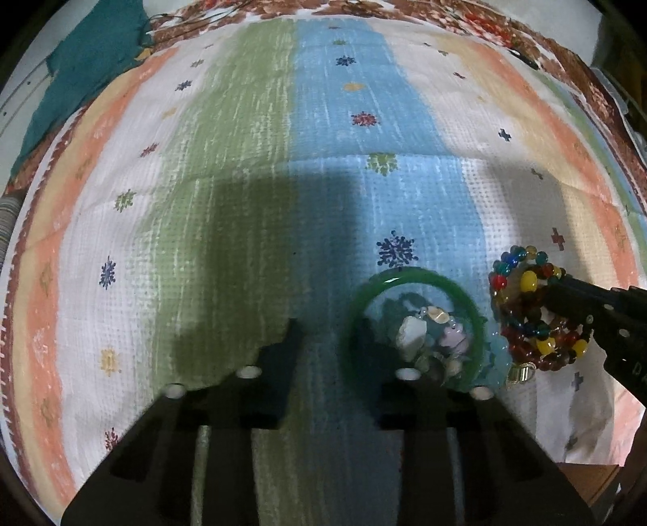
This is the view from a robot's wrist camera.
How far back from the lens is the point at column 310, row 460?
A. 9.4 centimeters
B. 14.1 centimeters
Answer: A
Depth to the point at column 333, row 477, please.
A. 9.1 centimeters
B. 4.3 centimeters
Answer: A
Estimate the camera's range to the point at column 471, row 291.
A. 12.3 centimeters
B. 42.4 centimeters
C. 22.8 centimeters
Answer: A
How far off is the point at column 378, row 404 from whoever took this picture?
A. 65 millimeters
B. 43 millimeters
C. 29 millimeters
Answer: A
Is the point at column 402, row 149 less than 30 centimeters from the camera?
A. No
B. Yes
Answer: B
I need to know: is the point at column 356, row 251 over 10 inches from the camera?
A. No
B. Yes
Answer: A
